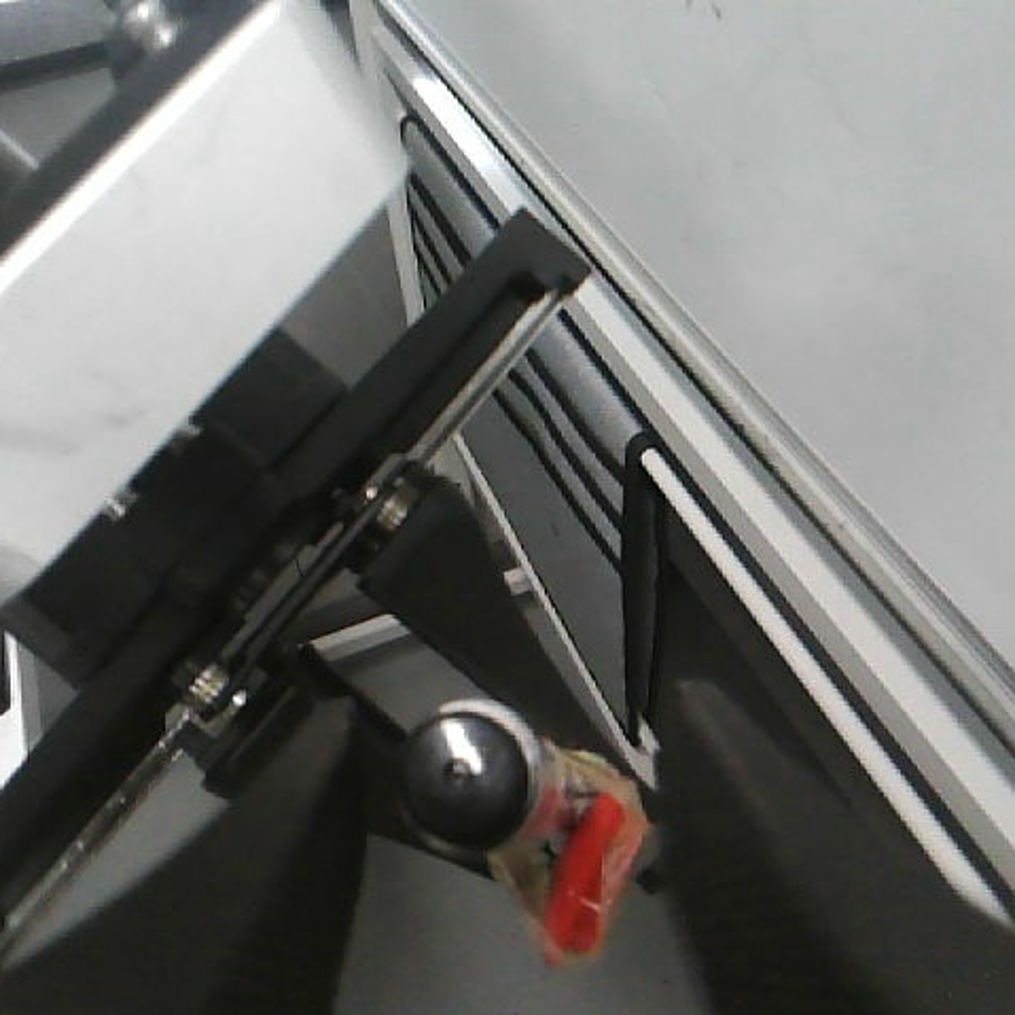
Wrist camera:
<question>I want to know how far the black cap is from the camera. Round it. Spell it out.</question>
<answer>Ten centimetres</answer>
